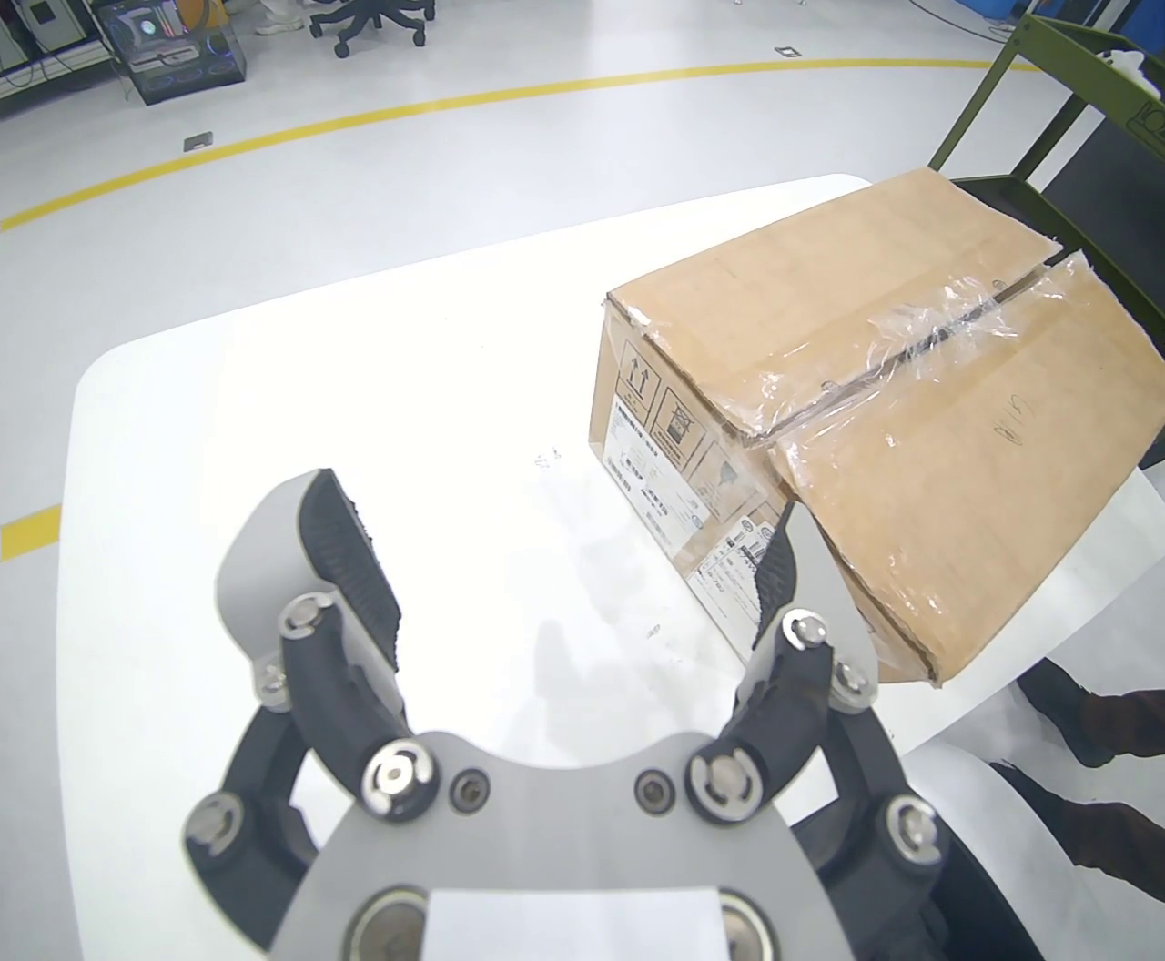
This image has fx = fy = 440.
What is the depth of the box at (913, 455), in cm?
23.4
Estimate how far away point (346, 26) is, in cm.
197.1
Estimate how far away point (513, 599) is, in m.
0.33
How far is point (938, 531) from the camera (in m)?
0.19
